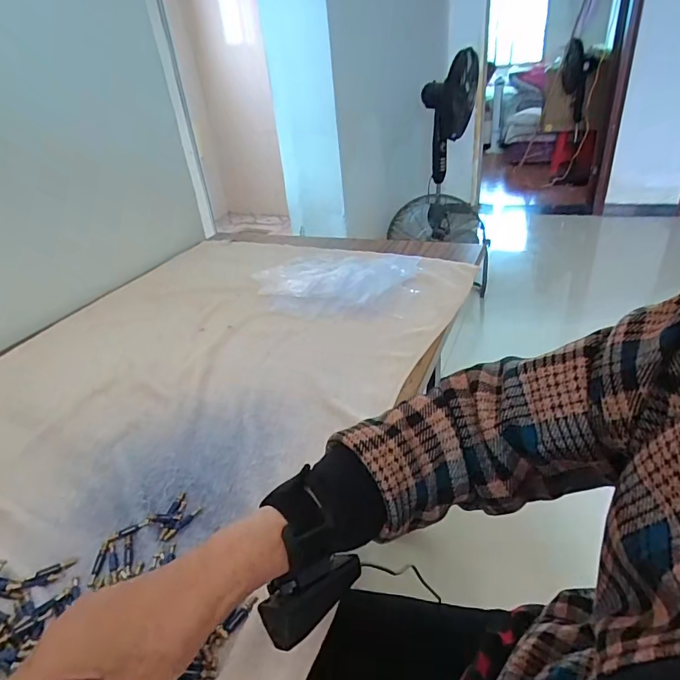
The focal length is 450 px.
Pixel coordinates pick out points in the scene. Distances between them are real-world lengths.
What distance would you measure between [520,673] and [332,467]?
0.238 meters

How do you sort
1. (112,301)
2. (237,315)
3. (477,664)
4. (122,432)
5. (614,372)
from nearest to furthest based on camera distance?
(614,372), (477,664), (122,432), (237,315), (112,301)

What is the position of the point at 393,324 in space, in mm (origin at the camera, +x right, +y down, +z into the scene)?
(81, -24, 679)

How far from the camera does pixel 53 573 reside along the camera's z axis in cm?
38.4

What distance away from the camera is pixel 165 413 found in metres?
0.561

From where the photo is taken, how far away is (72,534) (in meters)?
0.419

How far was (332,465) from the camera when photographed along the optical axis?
308 mm

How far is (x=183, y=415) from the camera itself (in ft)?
1.807

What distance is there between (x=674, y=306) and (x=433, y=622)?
1.619 feet

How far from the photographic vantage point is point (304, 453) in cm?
47.5

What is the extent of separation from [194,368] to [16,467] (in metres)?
0.235

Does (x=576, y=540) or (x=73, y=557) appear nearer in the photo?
(x=73, y=557)

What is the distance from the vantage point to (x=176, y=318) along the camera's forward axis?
0.762 meters

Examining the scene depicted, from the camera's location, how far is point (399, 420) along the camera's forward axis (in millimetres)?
317

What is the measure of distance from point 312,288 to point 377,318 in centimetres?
15.2

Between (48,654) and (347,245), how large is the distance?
2.834 ft

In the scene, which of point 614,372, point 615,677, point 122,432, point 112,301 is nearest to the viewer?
point 615,677

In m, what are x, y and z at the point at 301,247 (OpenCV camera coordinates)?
(-0.086, -0.208, 1.000)

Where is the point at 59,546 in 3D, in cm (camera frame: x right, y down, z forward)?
(-25.7, 18.9, 40.8)

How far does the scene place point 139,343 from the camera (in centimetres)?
69.0

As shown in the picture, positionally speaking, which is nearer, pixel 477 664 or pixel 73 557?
pixel 73 557

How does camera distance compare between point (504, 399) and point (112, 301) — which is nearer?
point (504, 399)

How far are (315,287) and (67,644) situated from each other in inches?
24.38
